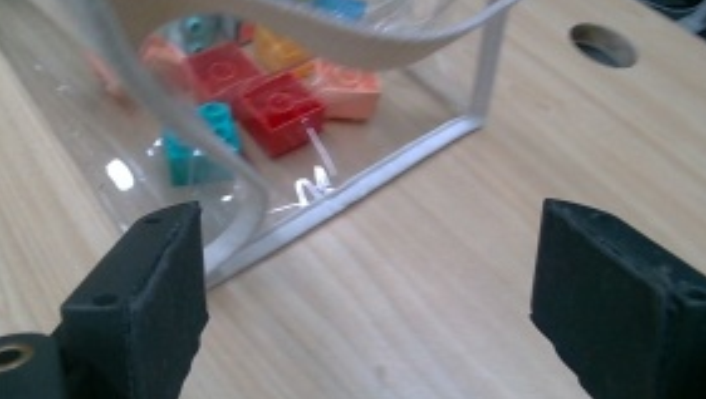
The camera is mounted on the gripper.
distance from pixel (669, 219) to the bag at (119, 176)	28.4 centimetres
distance from pixel (579, 317) to pixel (564, 21)	37.2 centimetres
distance from pixel (116, 324) to pixel (111, 385)	0.8 centimetres
